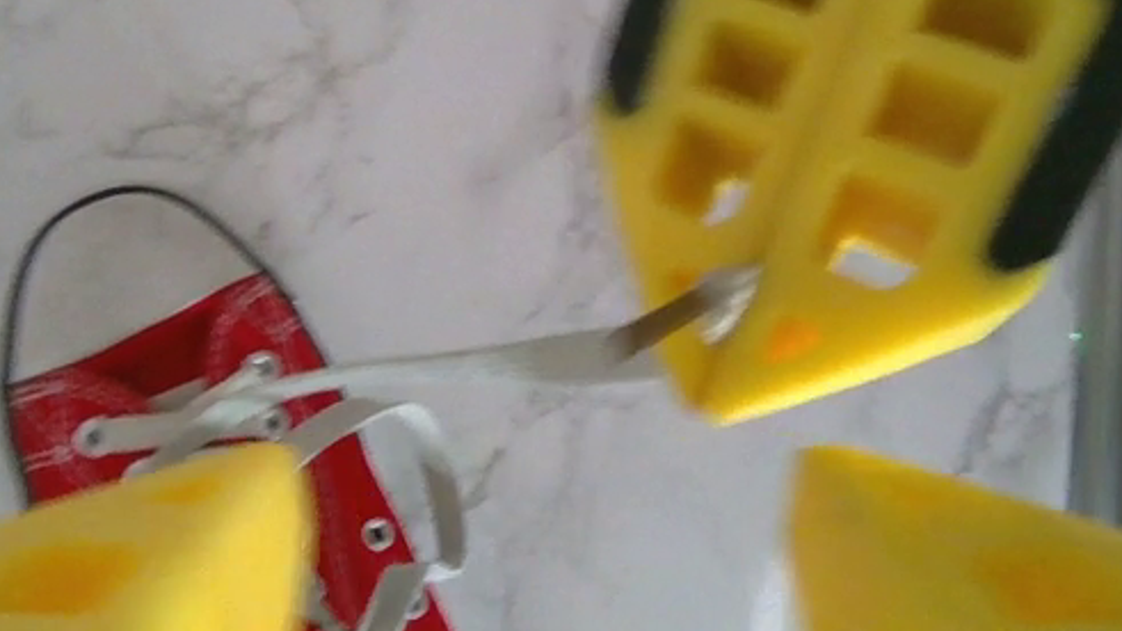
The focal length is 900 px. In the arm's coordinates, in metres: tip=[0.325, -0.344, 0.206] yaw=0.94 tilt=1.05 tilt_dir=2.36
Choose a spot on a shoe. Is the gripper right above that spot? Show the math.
Shoe: at (154, 401)
Spot straight below the gripper: (405, 601)
Offset right in the image ≈ -0.066 m
Offset up in the image ≈ 0.050 m
Image right, in the arm's axes = (cos(yaw), sin(yaw)) = (cos(0.94), sin(0.94)) = (0.590, 0.808)
Image up, in the arm's axes = (-sin(yaw), cos(yaw)) = (-0.808, 0.590)
Move = offset right · image right + offset up · image up = -0.066 · (0.590, 0.808) + 0.050 · (-0.808, 0.590) = (-0.079, -0.024) m
Goal = tip + move = (0.325, -0.344) + (-0.079, -0.024) = (0.246, -0.368) m
Distance to move = √((-0.079)² + (-0.024)²) = 0.083 m
Lined up (within 0.02 m)? 0.083 ≥ 0.02, so no
